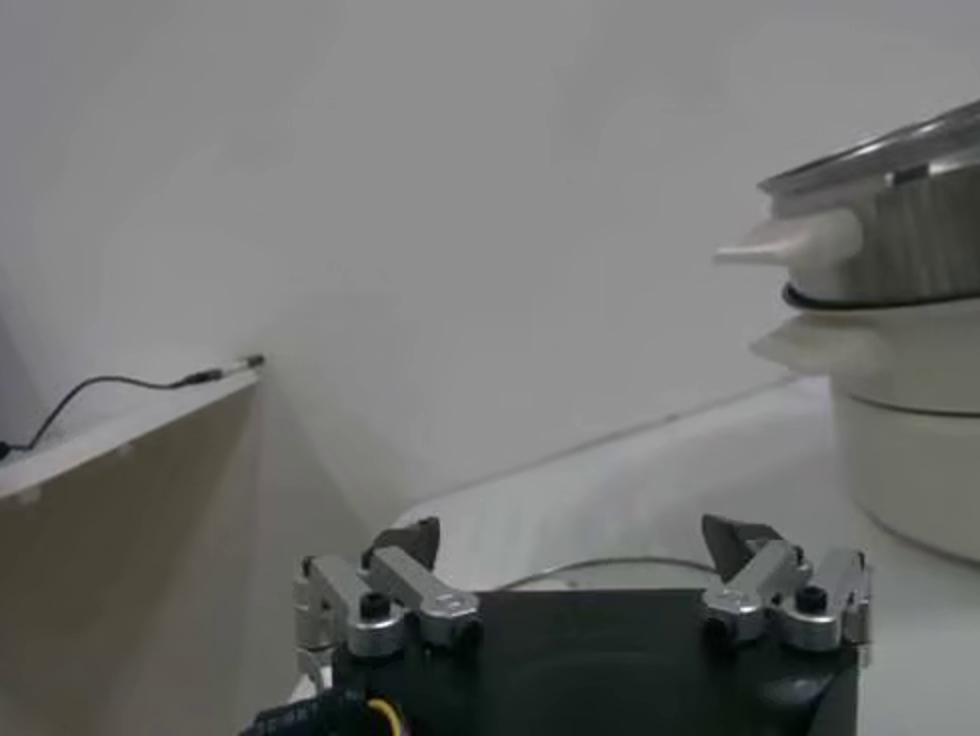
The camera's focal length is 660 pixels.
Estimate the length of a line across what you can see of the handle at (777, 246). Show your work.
Physical size: about 7.8 cm
Opposite edges: (716, 257), (860, 232)
Size in pixels = sqrt((860 - 716)^2 + (257 - 232)^2) = 146 px
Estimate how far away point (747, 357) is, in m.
0.712
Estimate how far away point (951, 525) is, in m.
0.328
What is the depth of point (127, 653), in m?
0.853
